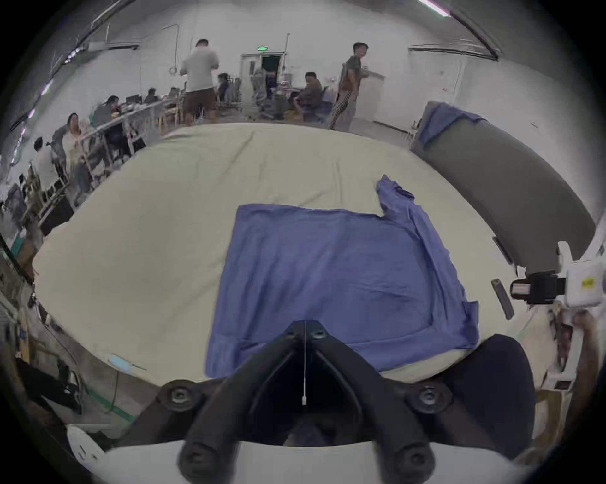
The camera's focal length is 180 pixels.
Q: Please tell me the depth of the spot at pixel (362, 104) as seen from the camera.
A. 376.5 cm B. 529.5 cm
A: B. 529.5 cm
Q: Camera-to-spot at pixel (189, 222) range?
A. 37.2 cm B. 12.1 cm C. 21.2 cm
A: A. 37.2 cm
Q: Give me the range from the camera to the spot at pixel (293, 206).
A. 74.1 cm B. 16.0 cm C. 26.7 cm D. 44.5 cm
A: D. 44.5 cm
Q: What's the camera's distance to the spot at pixel (311, 116)?
A. 134.6 cm B. 81.0 cm C. 371.6 cm D. 223.7 cm
A: C. 371.6 cm
Q: Estimate the distance between the camera and the spot at pixel (233, 153).
A. 39.3 cm B. 65.1 cm
A: B. 65.1 cm
Q: what is distance of the spot at pixel (285, 262) to the camera
A. 23.5 cm B. 32.9 cm C. 16.8 cm
A: B. 32.9 cm
